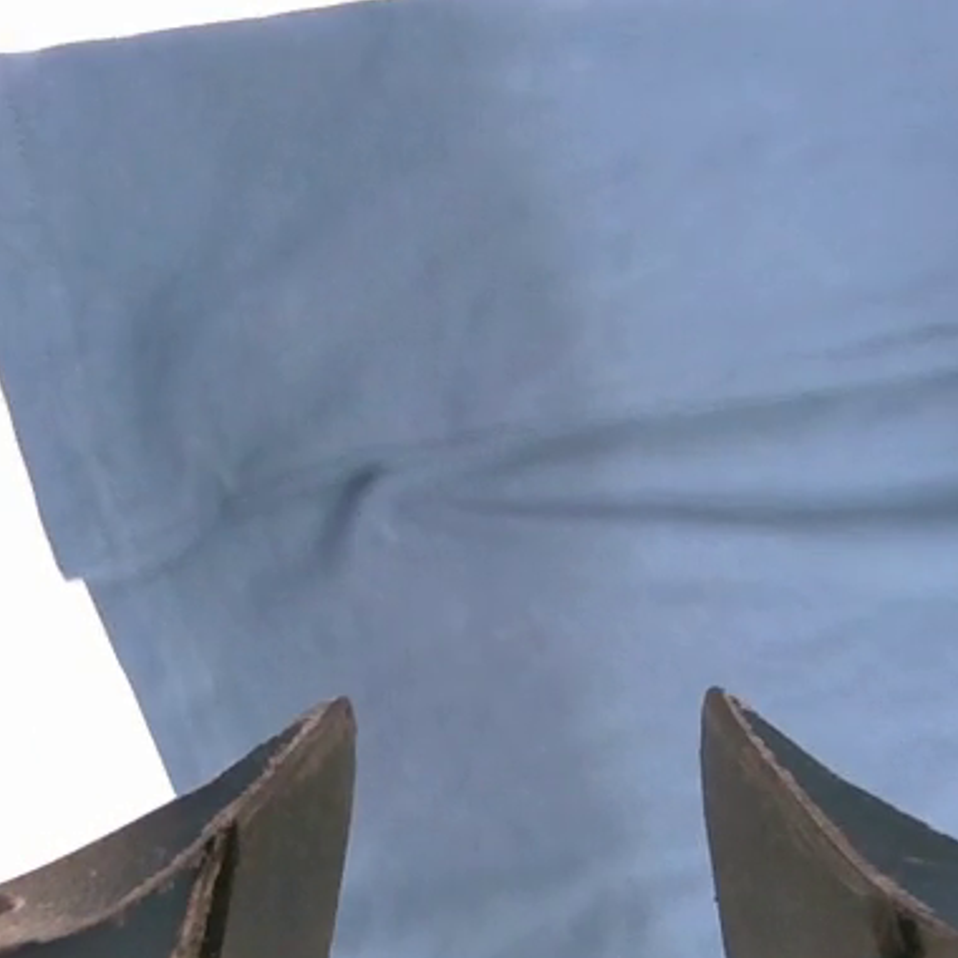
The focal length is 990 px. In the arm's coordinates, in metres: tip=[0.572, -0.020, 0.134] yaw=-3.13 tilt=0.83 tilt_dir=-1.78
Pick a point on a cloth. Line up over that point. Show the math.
Cloth: at (515, 366)
Going straight down, the gripper lands at: (427, 634)
Offset right in the picture ≈ 0.024 m
Offset up in the picture ≈ 0.071 m
Picture right, in the arm's axes = (cos(yaw), sin(yaw)) = (cos(-3.13), sin(-3.13)) = (-1.000, -0.012)
Picture up, in the arm's axes = (-sin(yaw), cos(yaw)) = (0.012, -1.000)
Move = offset right × picture right + offset up × picture up = 0.024 × (-1.000, -0.012) + 0.071 × (0.012, -1.000) = (-0.023, -0.071) m
New position = tip + move = (0.572, -0.020) + (-0.023, -0.071) = (0.549, -0.091) m
Distance to move = √((-0.023)² + (-0.071)²) = 0.075 m
Lined up already (within 0.02 m)? 0.075 ≥ 0.02, so no
